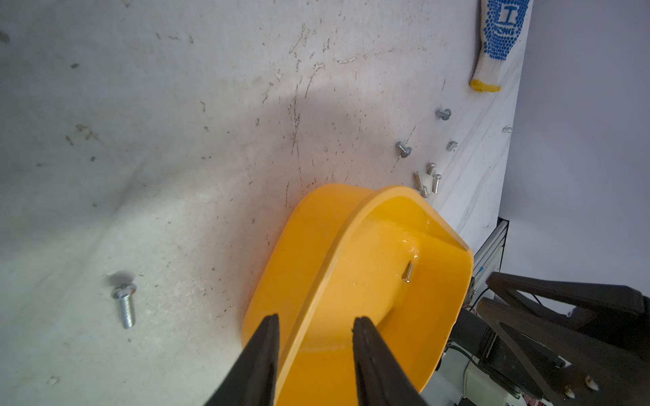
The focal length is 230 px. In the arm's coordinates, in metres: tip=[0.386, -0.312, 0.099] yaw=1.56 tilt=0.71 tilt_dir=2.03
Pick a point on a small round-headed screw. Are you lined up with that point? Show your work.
Small round-headed screw: at (125, 289)
Going straight down, the gripper lands at: (300, 311)
Error right in the image ≈ -0.064 m
Error up in the image ≈ 0.006 m
Image right, in the arm's axes = (cos(yaw), sin(yaw)) = (cos(1.56), sin(1.56)) = (0.011, 1.000)
Image up, in the arm's axes = (-sin(yaw), cos(yaw)) = (-1.000, 0.011)
Move = error right × image right + error up × image up = -0.064 × (0.011, 1.000) + 0.006 × (-1.000, 0.011) = (-0.007, -0.064) m
Target = tip + move = (0.386, -0.312) + (-0.007, -0.064) = (0.379, -0.376) m
Distance to move = √((-0.007)² + (-0.064)²) = 0.064 m
Lined up (within 0.02 m)? 0.064 ≥ 0.02, so no
